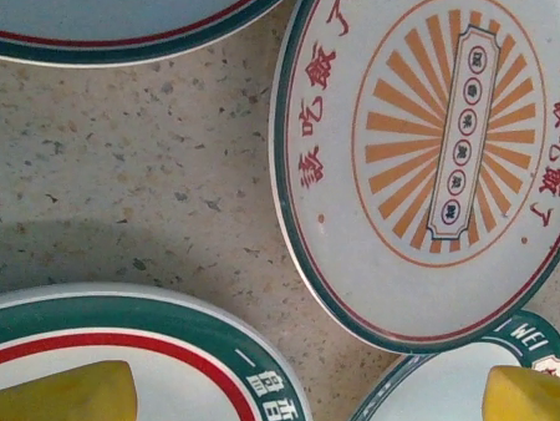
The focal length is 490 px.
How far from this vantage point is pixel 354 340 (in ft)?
0.703

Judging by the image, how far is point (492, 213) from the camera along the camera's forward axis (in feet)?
0.753

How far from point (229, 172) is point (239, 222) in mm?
19

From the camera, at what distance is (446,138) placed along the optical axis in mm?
206

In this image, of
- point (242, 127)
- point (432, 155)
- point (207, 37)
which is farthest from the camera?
point (432, 155)

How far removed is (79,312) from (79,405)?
0.074 m

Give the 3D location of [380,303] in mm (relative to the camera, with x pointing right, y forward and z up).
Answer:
(40, 193, -37)

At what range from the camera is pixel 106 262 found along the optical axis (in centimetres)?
15.7

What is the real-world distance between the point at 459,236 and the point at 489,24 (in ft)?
0.308

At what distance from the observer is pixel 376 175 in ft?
0.637

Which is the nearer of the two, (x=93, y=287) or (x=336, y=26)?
(x=93, y=287)

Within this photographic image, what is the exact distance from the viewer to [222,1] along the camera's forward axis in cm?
13.8

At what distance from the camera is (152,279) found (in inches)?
6.51

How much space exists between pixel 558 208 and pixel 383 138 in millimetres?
110

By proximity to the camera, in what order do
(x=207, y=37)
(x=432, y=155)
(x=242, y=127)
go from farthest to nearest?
1. (x=432, y=155)
2. (x=242, y=127)
3. (x=207, y=37)

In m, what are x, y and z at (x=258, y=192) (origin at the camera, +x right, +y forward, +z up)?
(-0.008, 0.174, 0.006)

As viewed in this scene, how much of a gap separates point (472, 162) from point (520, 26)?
63 mm

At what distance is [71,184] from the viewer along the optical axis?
147 mm

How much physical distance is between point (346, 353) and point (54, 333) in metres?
0.121

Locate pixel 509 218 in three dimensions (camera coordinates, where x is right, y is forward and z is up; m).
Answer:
(0.113, 0.232, -0.004)

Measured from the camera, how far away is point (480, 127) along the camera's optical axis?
8.42 inches

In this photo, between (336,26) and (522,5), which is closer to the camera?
(336,26)

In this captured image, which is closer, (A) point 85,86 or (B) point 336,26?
(A) point 85,86
